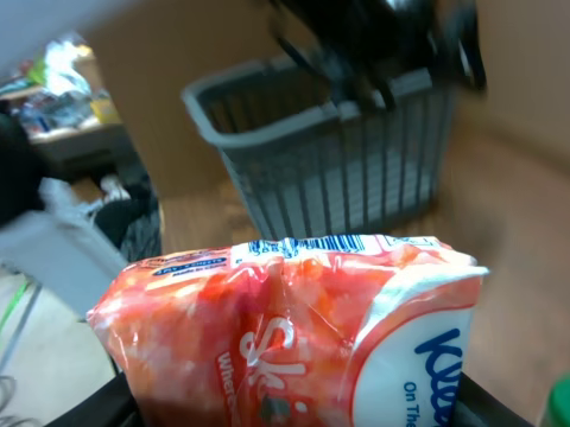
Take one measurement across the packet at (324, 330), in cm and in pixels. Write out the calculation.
Real span ≈ 6.3 cm
Edges: (94, 330), (468, 330)
Span in pixels = 468 - 94 = 374 px
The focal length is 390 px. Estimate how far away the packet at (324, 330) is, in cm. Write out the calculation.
Distance = focal length * real span / span in pixels = 390 * 6.3 / 374 = 6.6 cm
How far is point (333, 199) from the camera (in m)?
0.624
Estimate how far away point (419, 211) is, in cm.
74.0
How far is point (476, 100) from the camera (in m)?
0.930
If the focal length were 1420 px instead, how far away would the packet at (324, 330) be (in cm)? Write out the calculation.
Distance = focal length * real span / span in pixels = 1420 * 6.3 / 374 = 23.9 cm
